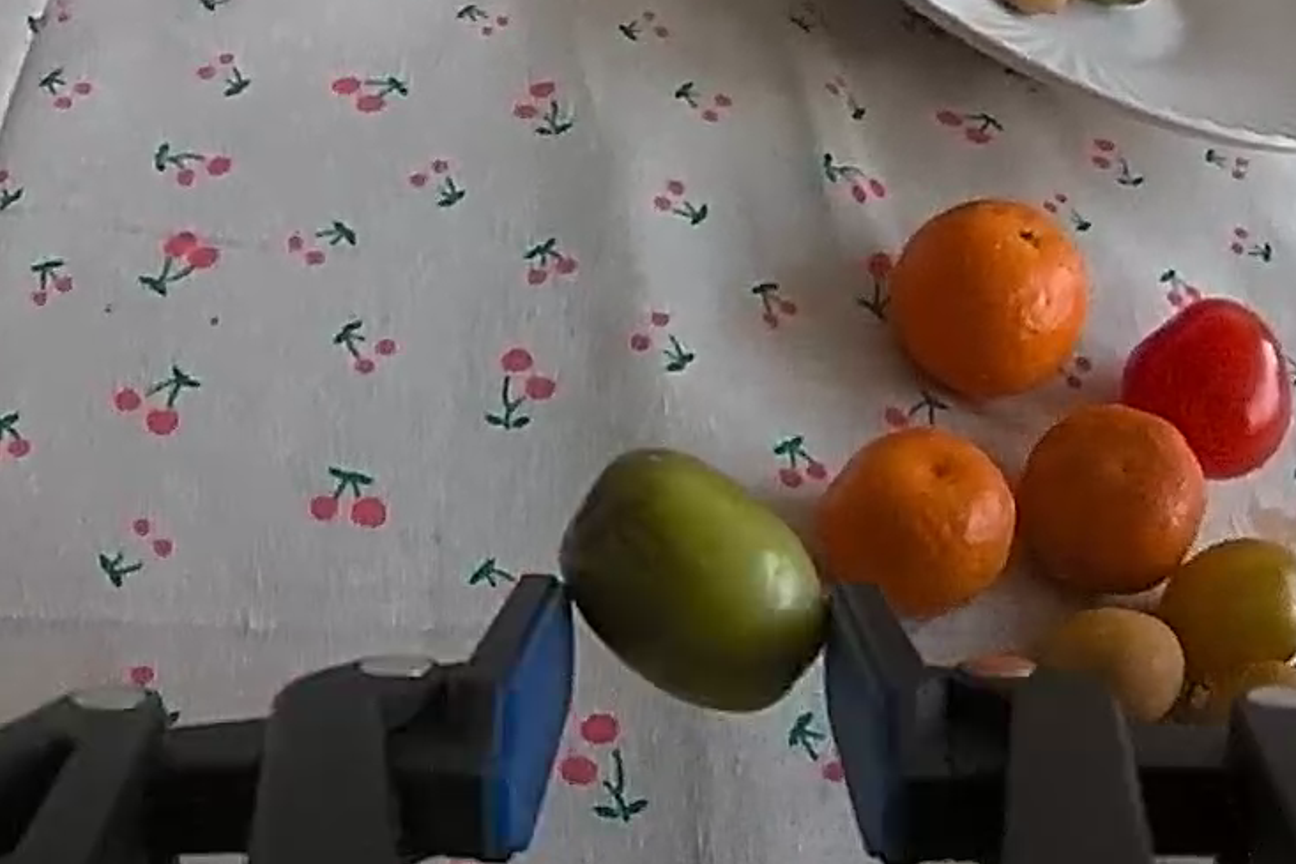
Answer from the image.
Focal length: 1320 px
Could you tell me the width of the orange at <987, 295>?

About 0.042m

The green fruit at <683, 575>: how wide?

About 0.032m

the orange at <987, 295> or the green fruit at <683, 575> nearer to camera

The green fruit

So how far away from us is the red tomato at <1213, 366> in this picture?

About 0.264m

